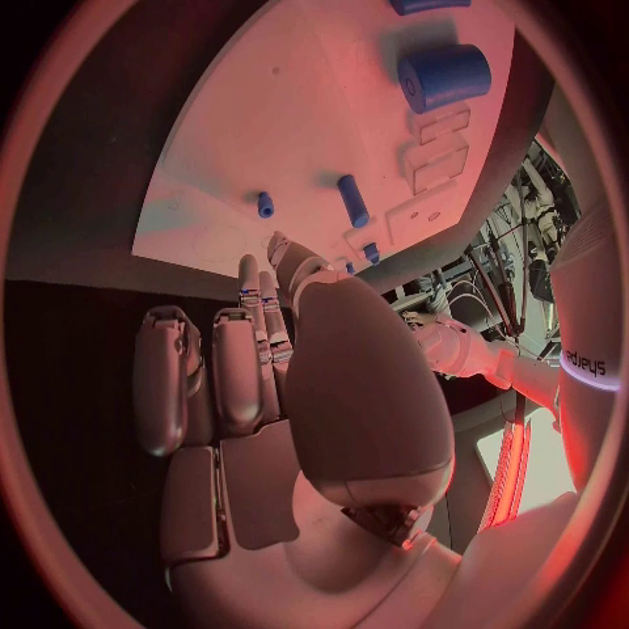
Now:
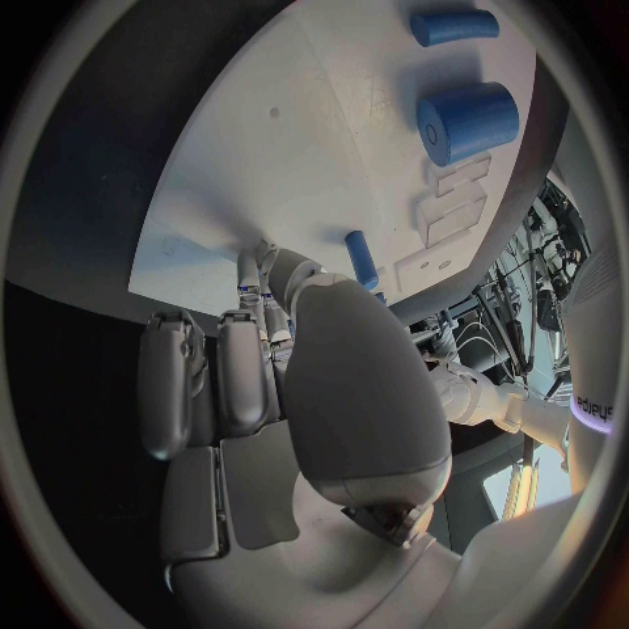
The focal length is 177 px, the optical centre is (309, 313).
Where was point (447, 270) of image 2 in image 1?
[437, 223]
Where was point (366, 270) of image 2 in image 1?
[357, 210]
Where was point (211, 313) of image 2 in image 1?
[214, 271]
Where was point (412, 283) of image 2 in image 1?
[403, 235]
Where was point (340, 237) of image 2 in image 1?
[333, 182]
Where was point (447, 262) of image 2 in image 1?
[436, 214]
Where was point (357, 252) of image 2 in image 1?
[348, 194]
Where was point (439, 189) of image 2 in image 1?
[422, 137]
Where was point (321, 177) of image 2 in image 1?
[315, 127]
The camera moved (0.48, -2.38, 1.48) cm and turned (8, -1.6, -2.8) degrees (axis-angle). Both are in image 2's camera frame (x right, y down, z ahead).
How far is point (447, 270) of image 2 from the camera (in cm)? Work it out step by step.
In image 1: (437, 223)
Lens distortion: too large to triangulate
Depth ≈ 26.0 cm
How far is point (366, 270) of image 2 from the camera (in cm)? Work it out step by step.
In image 1: (357, 210)
Lens distortion: too large to triangulate
Depth ≈ 12.6 cm
